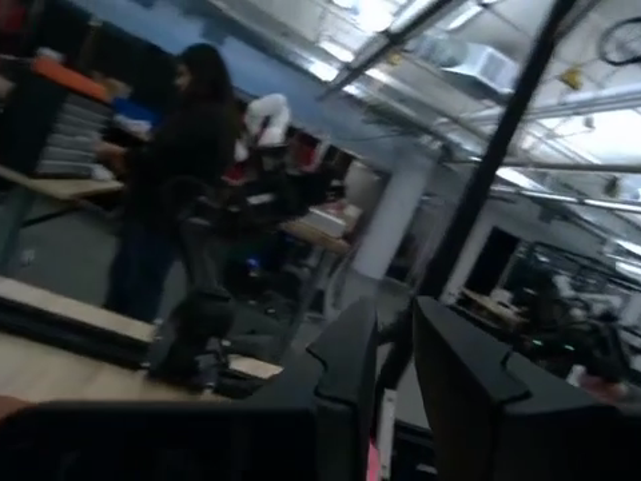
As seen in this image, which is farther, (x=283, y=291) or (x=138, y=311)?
(x=283, y=291)

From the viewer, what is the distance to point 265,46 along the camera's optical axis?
4574 millimetres

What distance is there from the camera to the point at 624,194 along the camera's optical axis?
429.7cm

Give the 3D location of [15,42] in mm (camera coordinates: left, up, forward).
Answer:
(2574, 1682, 3922)

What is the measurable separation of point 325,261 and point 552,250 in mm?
3123

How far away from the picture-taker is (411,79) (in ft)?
15.49

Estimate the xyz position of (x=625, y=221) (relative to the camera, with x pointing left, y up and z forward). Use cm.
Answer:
(-333.0, 21.3, 439.3)

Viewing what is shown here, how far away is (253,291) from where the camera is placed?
281.1 cm

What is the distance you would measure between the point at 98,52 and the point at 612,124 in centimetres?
467.1

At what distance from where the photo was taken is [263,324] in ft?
8.99

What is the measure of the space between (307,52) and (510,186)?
2672mm

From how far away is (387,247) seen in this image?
5259mm

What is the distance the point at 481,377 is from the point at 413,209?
17.368ft

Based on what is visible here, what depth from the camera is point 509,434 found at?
0.05 m

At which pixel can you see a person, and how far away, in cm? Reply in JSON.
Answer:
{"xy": [179, 161], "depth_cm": 179.9}

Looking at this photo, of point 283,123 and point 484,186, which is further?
point 283,123

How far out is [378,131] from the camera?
5.06 meters

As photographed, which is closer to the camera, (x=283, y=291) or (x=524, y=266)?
(x=283, y=291)
